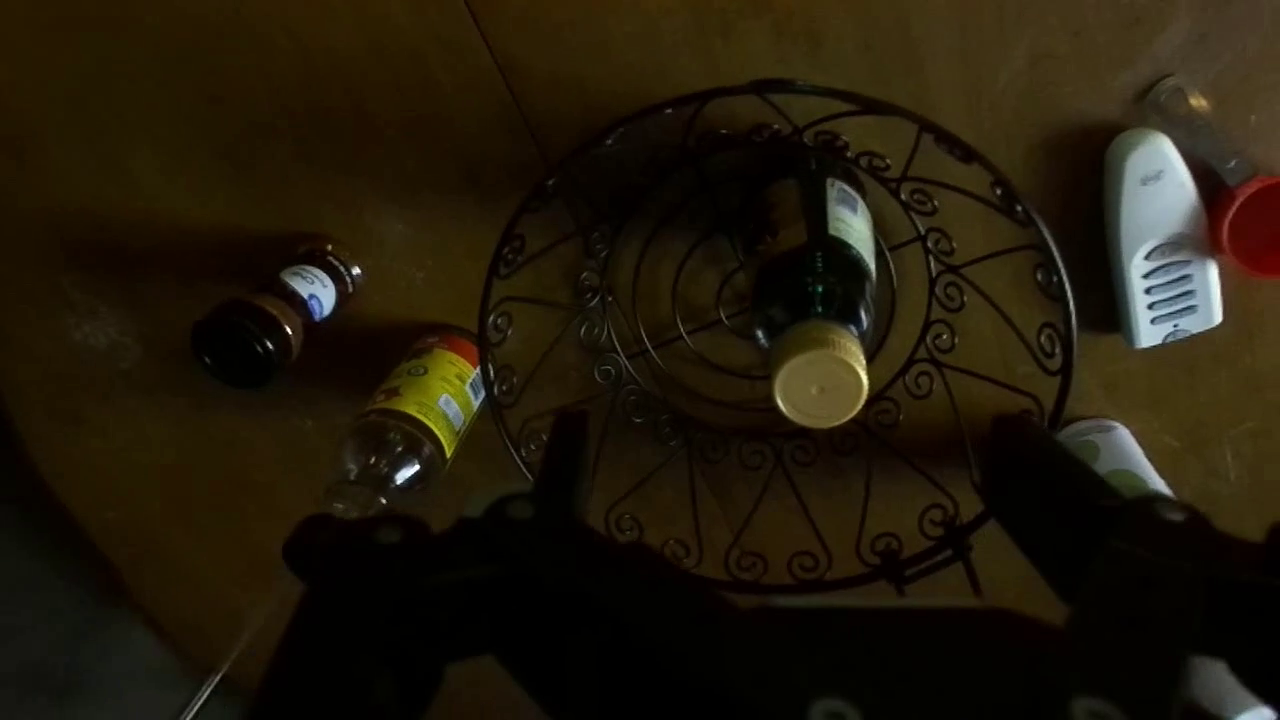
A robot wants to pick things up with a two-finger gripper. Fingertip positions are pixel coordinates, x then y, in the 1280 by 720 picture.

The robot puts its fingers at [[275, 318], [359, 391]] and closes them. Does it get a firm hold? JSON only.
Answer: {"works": false, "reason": "finger_hits_object"}

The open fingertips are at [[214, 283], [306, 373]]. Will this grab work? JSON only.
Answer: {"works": true}

